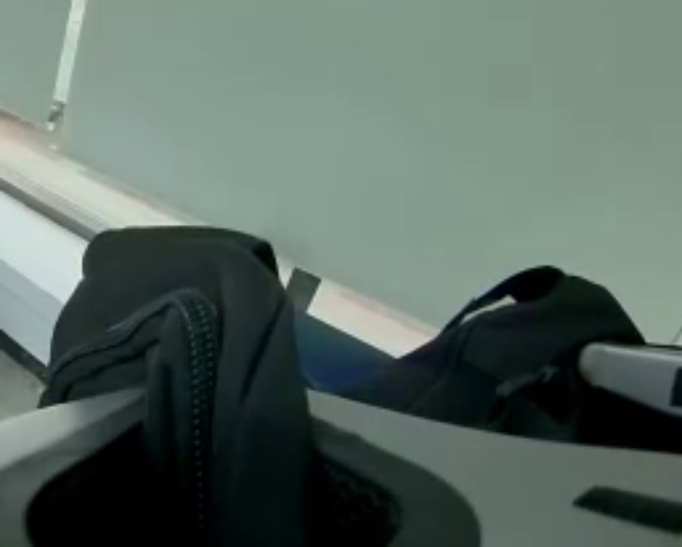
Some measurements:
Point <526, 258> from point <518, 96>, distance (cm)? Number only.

33.1

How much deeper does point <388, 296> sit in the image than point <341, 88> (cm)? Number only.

16.3

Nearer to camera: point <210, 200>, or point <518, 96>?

point <518, 96>

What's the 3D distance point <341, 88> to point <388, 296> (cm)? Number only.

46.8

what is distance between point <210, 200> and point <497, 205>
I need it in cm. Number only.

63.8

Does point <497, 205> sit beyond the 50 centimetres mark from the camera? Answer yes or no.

Yes

